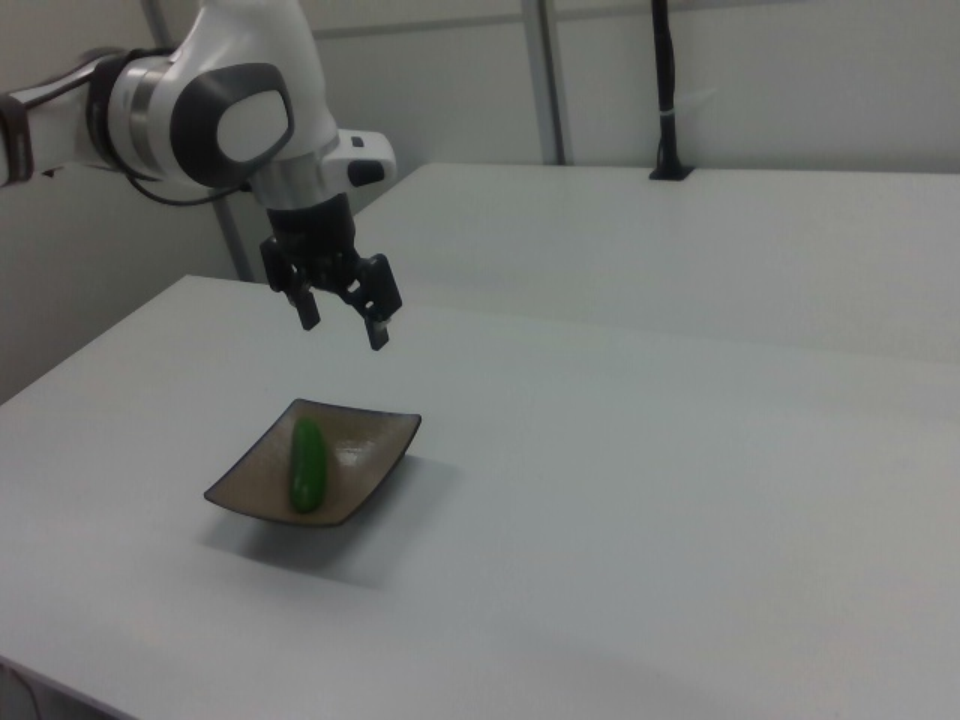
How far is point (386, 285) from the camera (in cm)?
85.6
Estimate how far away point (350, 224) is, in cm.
84.7
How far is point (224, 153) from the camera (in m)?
0.684
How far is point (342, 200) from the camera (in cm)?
83.0
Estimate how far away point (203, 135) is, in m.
0.671
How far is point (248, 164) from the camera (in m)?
0.705
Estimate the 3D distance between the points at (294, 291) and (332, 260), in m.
0.082
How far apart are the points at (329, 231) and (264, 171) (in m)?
0.081
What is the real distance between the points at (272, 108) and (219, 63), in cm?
5.0
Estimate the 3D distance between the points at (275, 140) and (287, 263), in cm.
22.2
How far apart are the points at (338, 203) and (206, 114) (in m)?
0.176
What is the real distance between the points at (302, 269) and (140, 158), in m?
0.206
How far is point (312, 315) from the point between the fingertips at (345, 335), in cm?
4.5
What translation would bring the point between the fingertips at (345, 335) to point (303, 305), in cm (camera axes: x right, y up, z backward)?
-4.3, 3.1, -0.1
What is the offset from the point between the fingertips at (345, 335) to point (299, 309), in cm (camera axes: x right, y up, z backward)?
-4.7, 2.6, 0.2
